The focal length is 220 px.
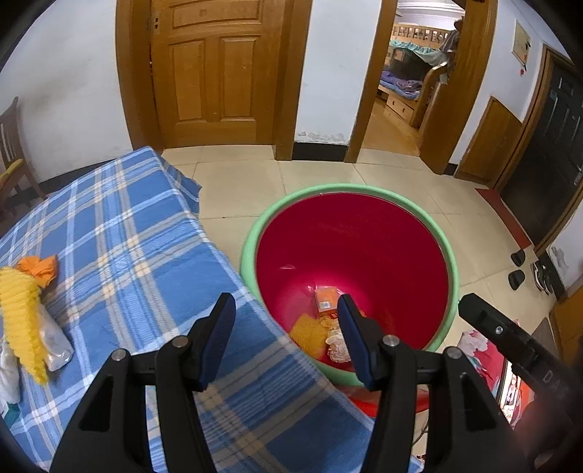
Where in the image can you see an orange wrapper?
(40,269)

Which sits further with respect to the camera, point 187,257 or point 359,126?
point 359,126

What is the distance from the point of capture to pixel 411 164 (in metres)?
1.551

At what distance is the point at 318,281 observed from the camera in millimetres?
416

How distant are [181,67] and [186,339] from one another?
1.471 meters

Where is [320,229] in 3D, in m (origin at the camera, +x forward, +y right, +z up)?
(0.321, 0.046, 0.017)

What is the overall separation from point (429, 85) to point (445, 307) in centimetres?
303.0

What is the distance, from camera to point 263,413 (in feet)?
0.342

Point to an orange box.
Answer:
[325,298]

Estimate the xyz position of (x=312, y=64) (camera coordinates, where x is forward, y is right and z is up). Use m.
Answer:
(0.861, 0.120, 0.883)

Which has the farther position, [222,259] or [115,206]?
[115,206]

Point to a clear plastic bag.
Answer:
[55,342]

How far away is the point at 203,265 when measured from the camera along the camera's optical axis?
168 mm

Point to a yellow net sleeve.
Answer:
(20, 309)

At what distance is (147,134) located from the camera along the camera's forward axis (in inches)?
40.83

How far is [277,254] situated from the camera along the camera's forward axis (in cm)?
29.5

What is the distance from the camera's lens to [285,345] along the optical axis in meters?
0.136

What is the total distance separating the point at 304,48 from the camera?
779mm

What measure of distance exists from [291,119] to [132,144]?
94.6cm

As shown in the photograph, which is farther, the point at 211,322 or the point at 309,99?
the point at 309,99

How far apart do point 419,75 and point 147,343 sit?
4409 millimetres

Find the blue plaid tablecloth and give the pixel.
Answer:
[120, 237]
